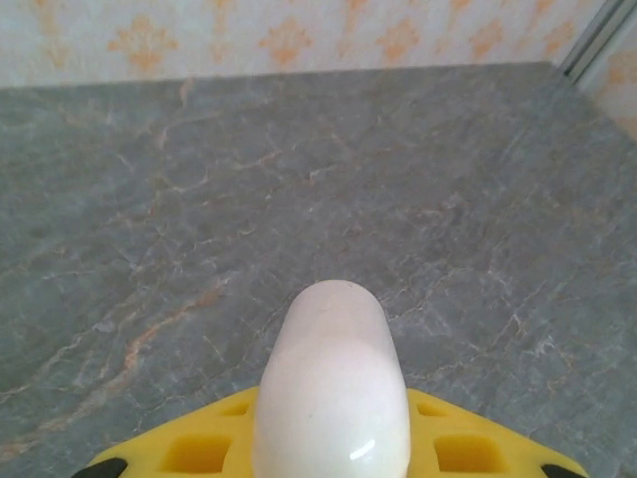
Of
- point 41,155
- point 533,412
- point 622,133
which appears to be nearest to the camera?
point 533,412

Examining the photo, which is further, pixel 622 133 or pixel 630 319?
pixel 622 133

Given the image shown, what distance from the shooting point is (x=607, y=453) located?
309 millimetres

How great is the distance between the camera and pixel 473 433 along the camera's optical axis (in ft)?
0.220

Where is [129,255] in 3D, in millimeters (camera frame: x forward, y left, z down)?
(321, 137, 12)

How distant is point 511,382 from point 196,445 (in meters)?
0.316

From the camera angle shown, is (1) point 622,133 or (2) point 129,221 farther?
(1) point 622,133

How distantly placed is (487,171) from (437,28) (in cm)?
19.7

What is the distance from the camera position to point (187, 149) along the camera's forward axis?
39.6 cm

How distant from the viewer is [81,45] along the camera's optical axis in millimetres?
392

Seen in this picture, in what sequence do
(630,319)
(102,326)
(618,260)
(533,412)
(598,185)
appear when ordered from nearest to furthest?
(102,326) → (533,412) → (630,319) → (618,260) → (598,185)

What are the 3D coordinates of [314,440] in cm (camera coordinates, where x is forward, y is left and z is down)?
(5.6, 0.1, 2.6)

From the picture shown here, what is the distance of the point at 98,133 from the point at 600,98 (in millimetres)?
703

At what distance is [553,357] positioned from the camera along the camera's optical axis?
1.145 ft

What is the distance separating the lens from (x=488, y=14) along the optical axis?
55.3 centimetres

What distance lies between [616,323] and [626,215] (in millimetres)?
162

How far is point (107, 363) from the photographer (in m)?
0.273

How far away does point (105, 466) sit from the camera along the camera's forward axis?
0.061m

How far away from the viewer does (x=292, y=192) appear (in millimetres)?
393

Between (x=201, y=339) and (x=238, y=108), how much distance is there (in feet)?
0.810

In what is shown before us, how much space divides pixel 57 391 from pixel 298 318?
0.244m

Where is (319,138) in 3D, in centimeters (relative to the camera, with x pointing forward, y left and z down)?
(44.5, -0.1, -10.0)
